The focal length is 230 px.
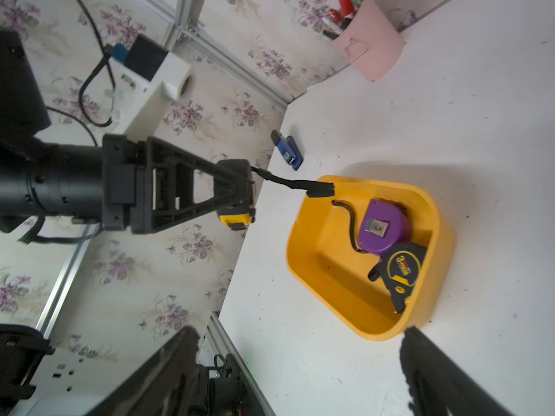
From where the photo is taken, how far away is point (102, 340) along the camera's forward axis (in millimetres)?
645

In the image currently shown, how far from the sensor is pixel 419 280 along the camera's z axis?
20.7 cm

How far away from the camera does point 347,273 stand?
35.7 cm

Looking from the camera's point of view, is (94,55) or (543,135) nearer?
(543,135)

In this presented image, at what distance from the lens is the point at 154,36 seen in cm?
67.0

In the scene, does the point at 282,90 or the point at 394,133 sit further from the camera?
the point at 282,90

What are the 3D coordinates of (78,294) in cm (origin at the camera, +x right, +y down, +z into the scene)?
(-49.1, 20.0, 61.9)

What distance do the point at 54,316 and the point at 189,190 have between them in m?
0.635

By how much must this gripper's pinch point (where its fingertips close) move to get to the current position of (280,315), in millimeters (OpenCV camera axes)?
(0, 151, 374)

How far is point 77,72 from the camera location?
601 mm

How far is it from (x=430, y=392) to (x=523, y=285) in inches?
8.12

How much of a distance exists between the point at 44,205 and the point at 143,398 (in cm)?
21.1

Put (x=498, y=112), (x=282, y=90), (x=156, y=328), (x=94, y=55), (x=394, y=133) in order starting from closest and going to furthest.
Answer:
(x=498, y=112) → (x=394, y=133) → (x=94, y=55) → (x=156, y=328) → (x=282, y=90)

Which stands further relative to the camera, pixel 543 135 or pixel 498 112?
pixel 498 112

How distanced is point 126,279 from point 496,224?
0.785m

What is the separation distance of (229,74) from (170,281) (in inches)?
24.81

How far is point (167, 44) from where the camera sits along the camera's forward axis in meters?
0.668

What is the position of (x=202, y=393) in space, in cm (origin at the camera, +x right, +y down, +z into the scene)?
(-13.6, 32.0, 44.5)

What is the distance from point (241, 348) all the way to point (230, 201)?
466 millimetres

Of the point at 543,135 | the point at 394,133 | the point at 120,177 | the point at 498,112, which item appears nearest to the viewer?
the point at 120,177

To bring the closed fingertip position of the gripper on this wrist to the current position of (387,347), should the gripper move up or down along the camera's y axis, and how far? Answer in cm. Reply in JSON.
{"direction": "down", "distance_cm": 10.8}

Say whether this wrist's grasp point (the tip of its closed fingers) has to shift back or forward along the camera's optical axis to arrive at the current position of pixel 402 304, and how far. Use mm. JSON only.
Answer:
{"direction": "forward", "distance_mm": 151}

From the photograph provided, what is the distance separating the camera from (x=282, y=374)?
1.351ft

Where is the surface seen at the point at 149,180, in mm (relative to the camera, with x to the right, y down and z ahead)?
(-93, -19, 179)

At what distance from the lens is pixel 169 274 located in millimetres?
709

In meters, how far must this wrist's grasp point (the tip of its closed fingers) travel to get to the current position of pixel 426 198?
0.203

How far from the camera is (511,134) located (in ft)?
0.767
